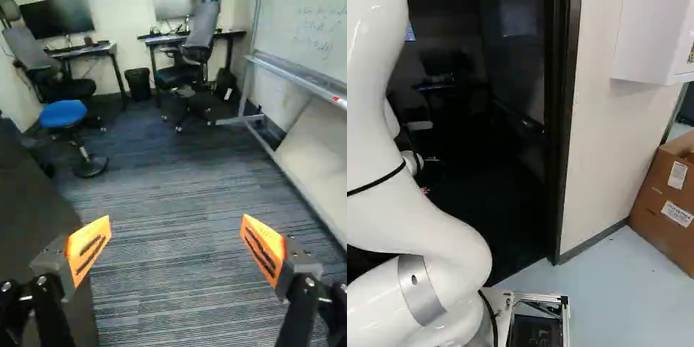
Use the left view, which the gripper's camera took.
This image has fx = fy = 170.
The black wastebasket located at (x=137, y=84) is roughly 32 centimetres across.
The office chair located at (x=40, y=56) and the blue stool located at (x=64, y=113) are 112 centimetres apart.
The distance separating the monitor located at (x=58, y=16) and the black wastebasket located at (x=137, y=84) is roughly 117 centimetres.
